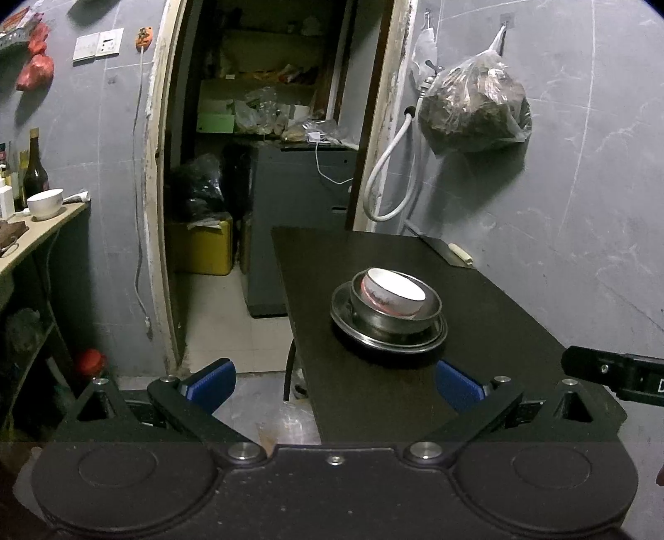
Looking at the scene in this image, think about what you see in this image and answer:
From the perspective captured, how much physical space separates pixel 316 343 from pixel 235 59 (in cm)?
204.7

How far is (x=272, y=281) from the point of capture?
1522 millimetres

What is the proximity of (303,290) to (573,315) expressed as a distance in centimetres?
50.4

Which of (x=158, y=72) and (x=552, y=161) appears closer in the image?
(x=552, y=161)

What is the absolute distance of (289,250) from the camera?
2.058ft

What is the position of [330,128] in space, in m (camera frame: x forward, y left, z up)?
(1.443, 0.027, 0.794)

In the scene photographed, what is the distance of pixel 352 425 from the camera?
287 millimetres

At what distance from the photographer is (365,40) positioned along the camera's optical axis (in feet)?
4.266

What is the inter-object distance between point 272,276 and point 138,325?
2.294 ft

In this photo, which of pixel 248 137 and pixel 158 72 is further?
pixel 248 137

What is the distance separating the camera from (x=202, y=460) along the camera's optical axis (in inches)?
2.06

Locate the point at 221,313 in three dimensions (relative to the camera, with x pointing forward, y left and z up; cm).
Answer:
(158.6, 61.5, -15.1)

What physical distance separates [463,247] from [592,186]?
0.405 metres

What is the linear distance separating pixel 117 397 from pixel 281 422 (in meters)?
0.720

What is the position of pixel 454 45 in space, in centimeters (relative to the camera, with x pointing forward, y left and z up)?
(67.4, -35.3, 71.5)

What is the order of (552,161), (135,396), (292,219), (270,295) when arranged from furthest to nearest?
(270,295) → (292,219) → (552,161) → (135,396)

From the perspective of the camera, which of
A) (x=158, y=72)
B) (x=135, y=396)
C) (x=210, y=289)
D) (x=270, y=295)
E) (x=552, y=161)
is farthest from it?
(x=210, y=289)

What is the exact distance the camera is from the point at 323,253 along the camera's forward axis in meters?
0.638

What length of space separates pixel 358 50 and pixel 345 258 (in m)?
1.508

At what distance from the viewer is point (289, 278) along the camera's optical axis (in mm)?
522

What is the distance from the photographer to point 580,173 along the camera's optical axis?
0.424 meters

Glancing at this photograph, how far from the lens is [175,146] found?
1.674 m

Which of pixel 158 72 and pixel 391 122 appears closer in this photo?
pixel 158 72
